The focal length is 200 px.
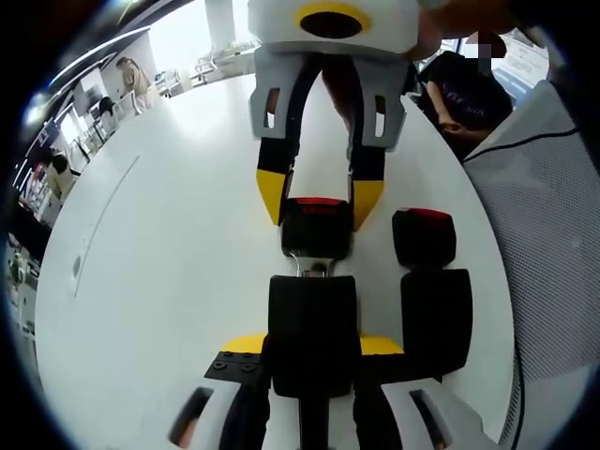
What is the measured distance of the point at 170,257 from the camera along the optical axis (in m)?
0.152

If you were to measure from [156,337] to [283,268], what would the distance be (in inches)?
5.16

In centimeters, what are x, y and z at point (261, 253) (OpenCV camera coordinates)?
(-3.9, 1.1, 15.4)

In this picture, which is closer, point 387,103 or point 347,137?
point 387,103

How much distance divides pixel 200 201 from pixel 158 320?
0.125 meters

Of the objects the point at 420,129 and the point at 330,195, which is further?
the point at 420,129

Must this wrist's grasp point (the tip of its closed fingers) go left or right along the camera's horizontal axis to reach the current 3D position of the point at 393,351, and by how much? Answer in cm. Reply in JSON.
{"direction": "right", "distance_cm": 3.6}

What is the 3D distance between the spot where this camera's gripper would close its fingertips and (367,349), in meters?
0.041

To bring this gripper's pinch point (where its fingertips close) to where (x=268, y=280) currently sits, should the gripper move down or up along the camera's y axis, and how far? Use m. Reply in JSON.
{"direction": "up", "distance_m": 0.028}

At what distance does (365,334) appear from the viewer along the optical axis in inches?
4.87

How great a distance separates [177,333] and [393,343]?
154 millimetres

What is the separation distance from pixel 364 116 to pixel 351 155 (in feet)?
0.090

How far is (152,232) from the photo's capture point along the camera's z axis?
0.165m

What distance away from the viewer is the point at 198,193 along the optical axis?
0.187 meters

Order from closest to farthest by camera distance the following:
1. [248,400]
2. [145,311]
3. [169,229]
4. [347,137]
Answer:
1. [248,400]
2. [145,311]
3. [169,229]
4. [347,137]

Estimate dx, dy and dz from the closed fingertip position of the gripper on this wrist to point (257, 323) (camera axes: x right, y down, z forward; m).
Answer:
(-0.041, 0.001, 0.012)

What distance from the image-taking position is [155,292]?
0.442 ft

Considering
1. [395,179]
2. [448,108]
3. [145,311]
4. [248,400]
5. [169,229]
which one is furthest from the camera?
[448,108]

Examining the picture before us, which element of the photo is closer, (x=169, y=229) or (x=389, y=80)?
(x=389, y=80)

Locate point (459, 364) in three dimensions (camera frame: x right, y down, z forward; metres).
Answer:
(0.103, 0.086, 0.087)

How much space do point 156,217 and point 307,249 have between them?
0.178 m

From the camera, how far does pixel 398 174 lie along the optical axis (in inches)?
7.72

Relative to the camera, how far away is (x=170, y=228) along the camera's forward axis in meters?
0.167

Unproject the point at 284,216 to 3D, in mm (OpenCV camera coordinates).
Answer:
(-19, -17, 146)

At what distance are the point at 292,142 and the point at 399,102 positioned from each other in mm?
76

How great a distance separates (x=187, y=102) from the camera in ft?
1.174

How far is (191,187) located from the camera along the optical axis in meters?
0.192
